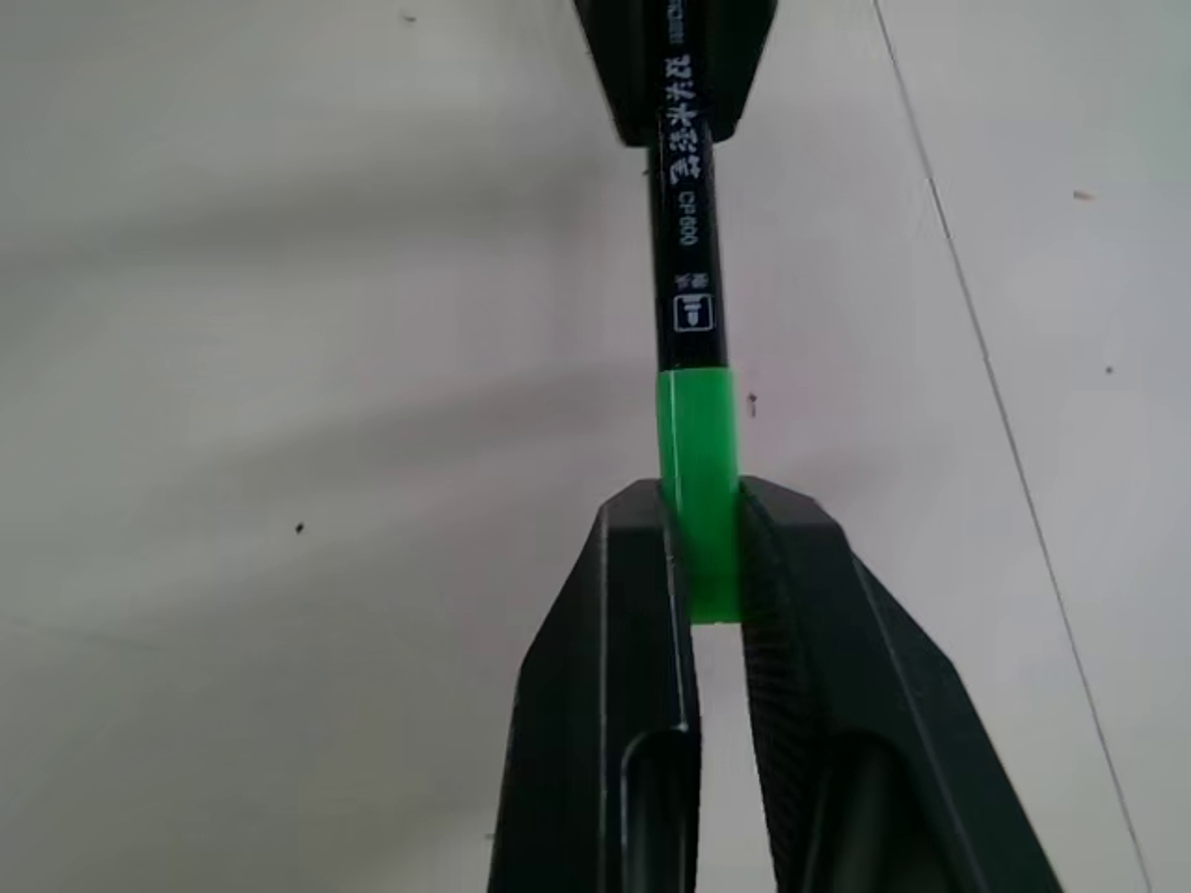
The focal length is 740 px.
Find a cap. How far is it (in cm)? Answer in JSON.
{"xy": [702, 466], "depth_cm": 9.5}
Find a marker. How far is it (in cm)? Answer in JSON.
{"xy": [683, 222], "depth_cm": 10.4}
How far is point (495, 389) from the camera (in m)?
0.161
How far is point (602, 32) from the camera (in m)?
0.108
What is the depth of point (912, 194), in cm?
22.1
